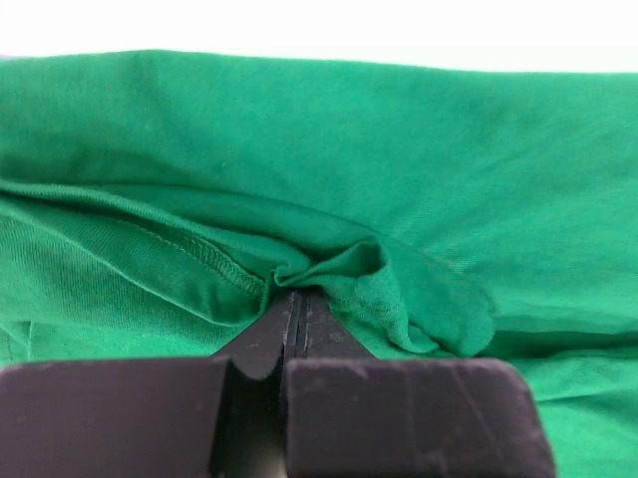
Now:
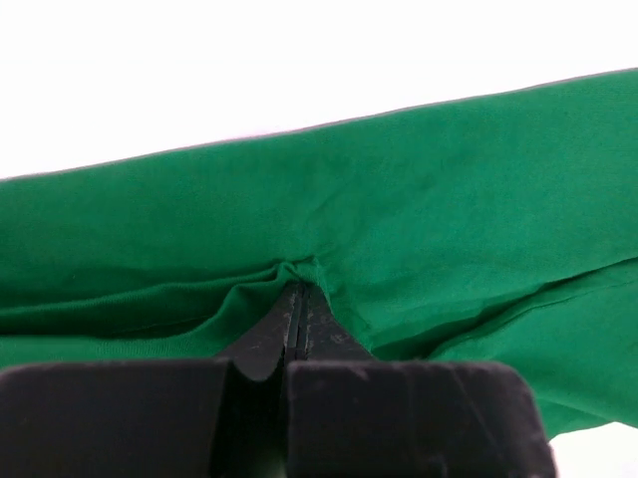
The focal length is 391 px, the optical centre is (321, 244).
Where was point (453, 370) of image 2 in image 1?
on the gripper
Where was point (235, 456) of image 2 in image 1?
on the gripper
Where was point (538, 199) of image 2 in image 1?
out of view
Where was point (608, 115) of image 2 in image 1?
out of view
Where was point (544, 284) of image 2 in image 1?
out of view
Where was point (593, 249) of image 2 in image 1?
out of view
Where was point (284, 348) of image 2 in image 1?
on the gripper
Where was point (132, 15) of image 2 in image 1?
out of view
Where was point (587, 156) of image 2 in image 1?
out of view
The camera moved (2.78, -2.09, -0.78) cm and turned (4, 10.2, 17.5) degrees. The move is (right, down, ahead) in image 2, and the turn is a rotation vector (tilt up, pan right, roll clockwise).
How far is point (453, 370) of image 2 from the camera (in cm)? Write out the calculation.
In image 1: it moves with the camera, so can't triangulate
Depth by eye ≈ 3.4 cm
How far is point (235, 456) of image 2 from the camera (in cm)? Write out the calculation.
In image 1: it moves with the camera, so can't triangulate
Depth by eye ≈ 5.5 cm
